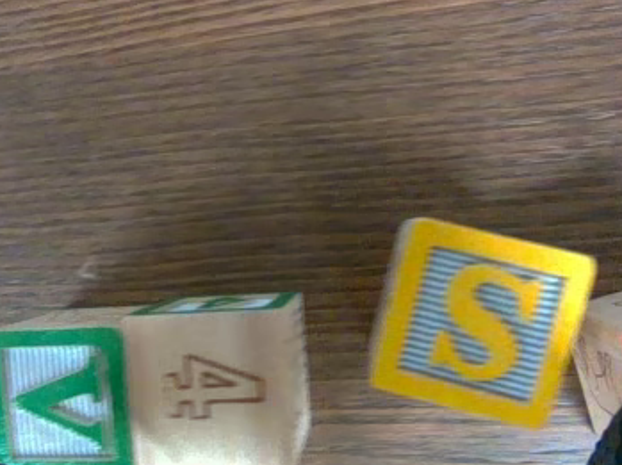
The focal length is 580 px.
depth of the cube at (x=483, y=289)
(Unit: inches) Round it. 4 inches.
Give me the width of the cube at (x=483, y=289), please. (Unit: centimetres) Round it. 3 centimetres.
